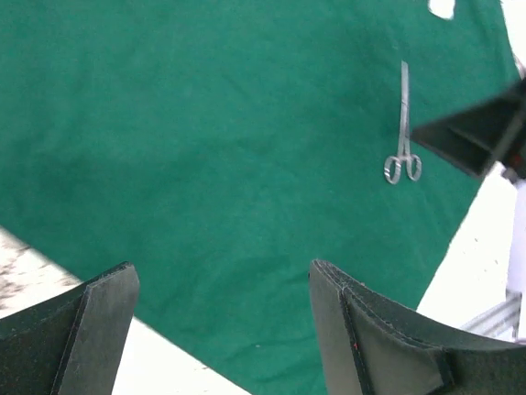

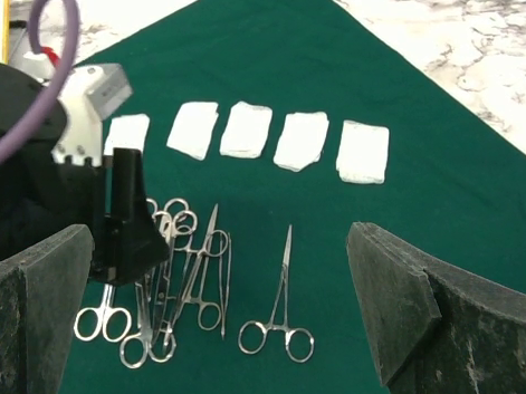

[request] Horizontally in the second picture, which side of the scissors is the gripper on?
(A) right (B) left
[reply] (A)
